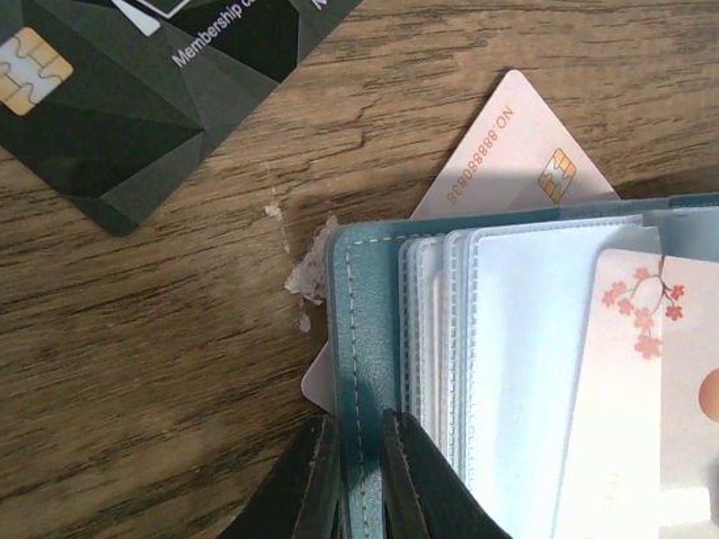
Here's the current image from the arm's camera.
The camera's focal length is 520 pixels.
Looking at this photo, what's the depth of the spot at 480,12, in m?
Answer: 0.112 m
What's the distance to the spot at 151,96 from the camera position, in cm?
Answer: 8.3 cm
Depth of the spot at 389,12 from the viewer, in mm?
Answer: 102 mm
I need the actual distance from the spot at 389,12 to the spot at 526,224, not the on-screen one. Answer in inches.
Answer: 2.0 in
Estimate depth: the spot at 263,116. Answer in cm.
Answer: 9.2 cm
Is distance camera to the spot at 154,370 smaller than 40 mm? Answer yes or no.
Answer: No
